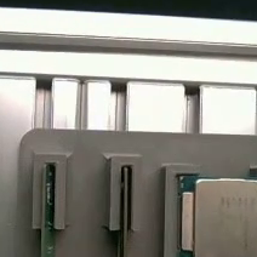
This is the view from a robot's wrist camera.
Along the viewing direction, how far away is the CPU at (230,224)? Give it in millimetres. Close to 234 millimetres.
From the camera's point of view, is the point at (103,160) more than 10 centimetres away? yes
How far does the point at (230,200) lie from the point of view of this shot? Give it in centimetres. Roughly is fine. 24 centimetres, roughly.
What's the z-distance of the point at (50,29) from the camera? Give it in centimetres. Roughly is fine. Estimated at 26 centimetres.
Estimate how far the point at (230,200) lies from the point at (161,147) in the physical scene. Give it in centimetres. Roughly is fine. I'd say 4 centimetres.
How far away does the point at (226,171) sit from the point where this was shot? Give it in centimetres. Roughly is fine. Roughly 25 centimetres from the viewpoint.
